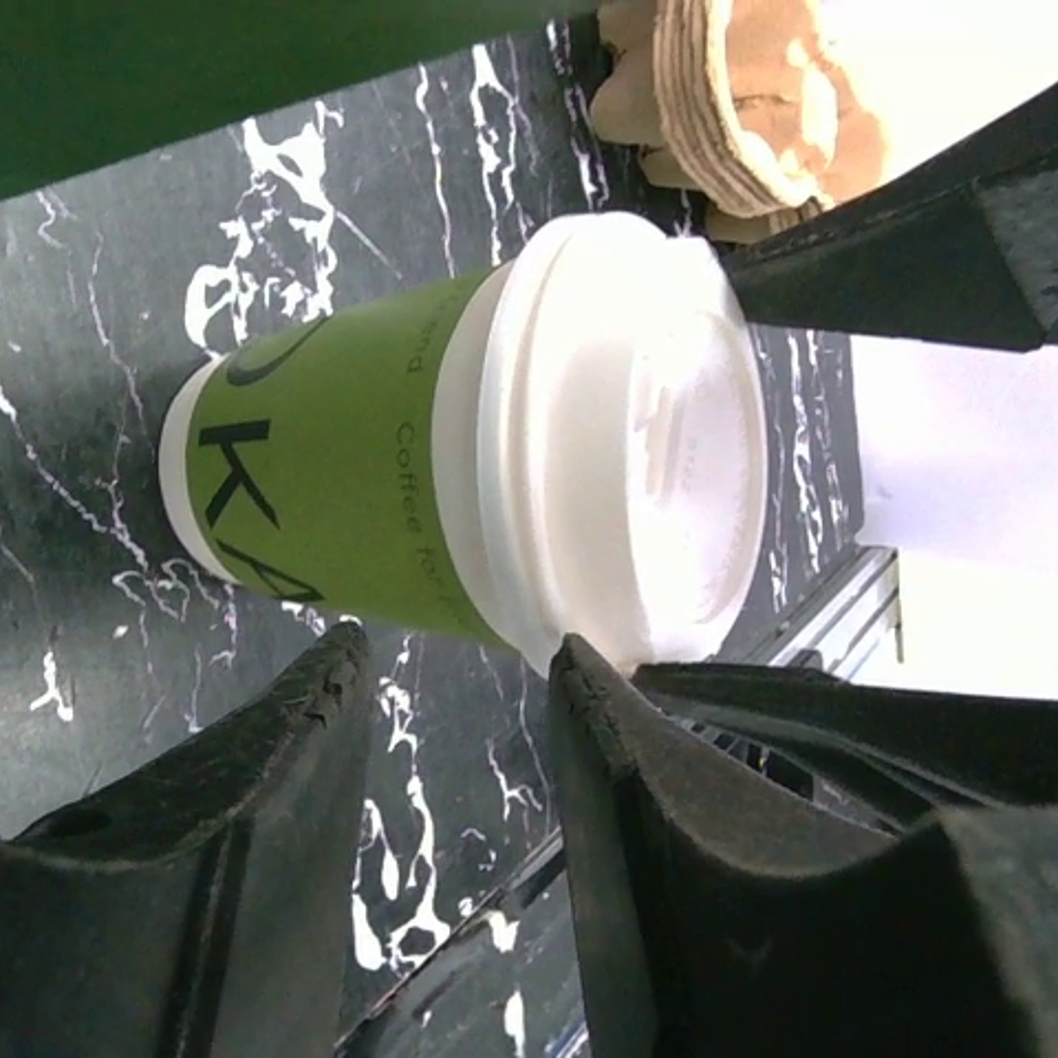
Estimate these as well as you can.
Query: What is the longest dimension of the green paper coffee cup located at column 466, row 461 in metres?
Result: 0.132
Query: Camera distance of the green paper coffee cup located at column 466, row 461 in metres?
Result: 0.149
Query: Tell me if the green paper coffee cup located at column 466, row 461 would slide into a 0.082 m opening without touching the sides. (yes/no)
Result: yes
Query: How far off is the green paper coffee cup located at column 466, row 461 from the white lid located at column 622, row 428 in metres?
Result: 0.025
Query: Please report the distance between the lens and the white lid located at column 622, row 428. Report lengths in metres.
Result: 0.140
